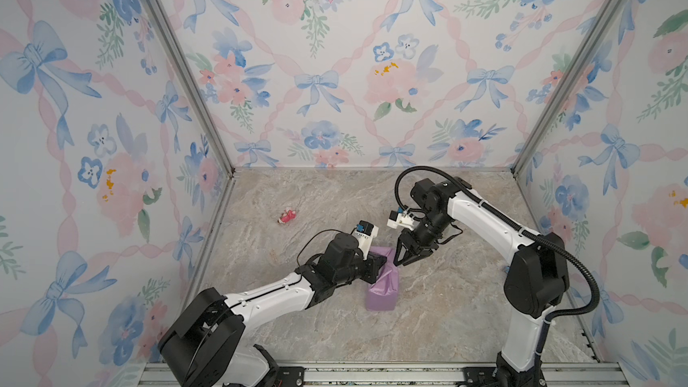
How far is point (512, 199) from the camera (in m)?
1.16
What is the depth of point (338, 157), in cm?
124.7
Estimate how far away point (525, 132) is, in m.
1.15
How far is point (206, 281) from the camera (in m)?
0.94
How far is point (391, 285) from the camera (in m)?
0.78
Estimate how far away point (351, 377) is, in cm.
77.4
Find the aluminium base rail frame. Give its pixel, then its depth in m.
(599, 385), 0.774 m
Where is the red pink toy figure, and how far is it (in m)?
(287, 215), 1.062 m
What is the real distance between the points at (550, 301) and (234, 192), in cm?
107.5
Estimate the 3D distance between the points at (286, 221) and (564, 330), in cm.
91.1
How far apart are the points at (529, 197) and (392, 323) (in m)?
0.79
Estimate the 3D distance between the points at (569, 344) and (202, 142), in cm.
132.3
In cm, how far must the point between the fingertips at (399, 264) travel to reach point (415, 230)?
11.1
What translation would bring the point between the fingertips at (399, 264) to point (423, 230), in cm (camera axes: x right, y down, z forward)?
4.9, -9.8, -7.1
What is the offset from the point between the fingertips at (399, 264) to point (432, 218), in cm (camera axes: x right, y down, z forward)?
6.9, -12.9, -8.4
